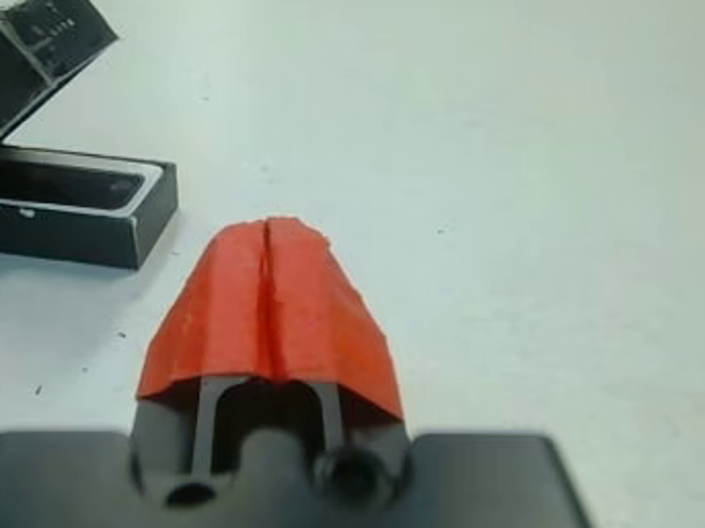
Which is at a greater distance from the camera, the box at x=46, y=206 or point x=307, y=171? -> Point x=307, y=171.
